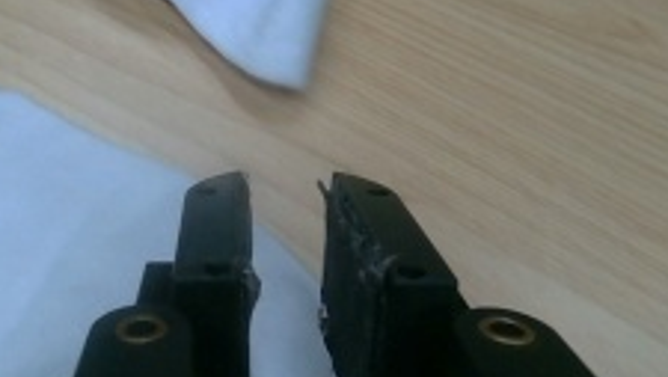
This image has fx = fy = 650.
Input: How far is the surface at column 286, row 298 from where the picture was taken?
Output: 154 millimeters
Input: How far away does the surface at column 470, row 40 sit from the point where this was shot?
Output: 206 millimeters
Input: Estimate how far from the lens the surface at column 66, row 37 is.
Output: 179 millimeters
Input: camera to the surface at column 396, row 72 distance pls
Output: 195 millimeters
